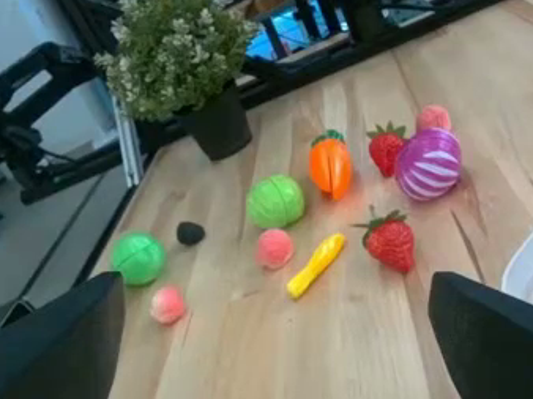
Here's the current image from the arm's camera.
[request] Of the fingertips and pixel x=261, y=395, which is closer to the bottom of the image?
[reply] Pixel x=261, y=395 is closer to the bottom edge than the fingertips.
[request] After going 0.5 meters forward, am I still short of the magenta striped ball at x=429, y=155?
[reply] No
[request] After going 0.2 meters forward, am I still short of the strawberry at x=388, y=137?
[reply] Yes
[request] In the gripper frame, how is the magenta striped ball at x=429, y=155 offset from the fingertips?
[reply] It's 0.119 meters to the right, 0.035 meters down and 0.257 meters forward in the gripper's frame.
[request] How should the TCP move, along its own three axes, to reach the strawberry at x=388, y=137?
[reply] In the end effector's own frame, reaching the strawberry at x=388, y=137 takes a move of 0.112 meters to the right, 0.041 meters down and 0.339 meters forward.
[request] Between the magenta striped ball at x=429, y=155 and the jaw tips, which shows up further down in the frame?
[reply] In the frame, the jaw tips appear further down.
